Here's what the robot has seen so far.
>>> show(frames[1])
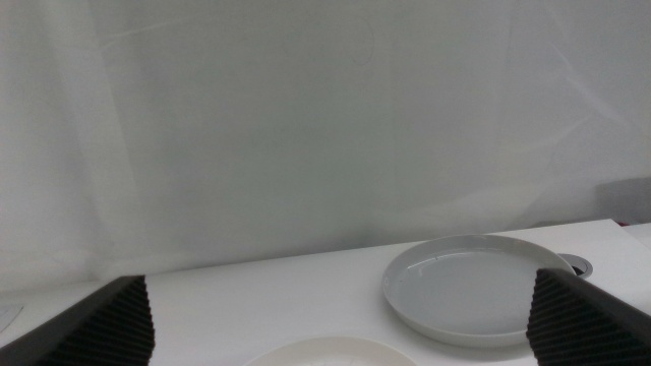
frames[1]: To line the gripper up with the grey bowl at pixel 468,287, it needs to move 0.145 m right.
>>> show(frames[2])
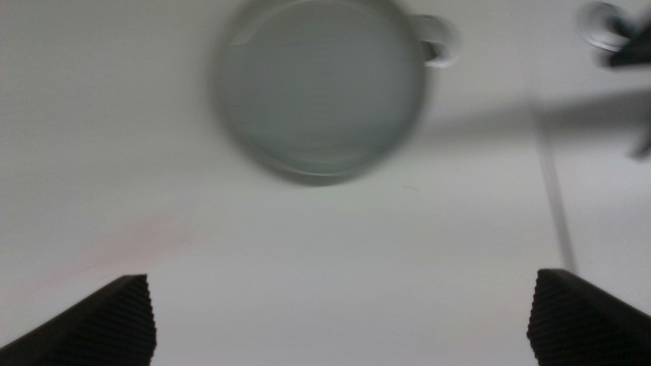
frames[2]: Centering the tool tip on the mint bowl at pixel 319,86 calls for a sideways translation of 0.012 m left.
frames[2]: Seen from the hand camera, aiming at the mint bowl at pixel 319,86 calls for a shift up.
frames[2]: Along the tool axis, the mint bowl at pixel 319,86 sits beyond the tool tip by 0.311 m.
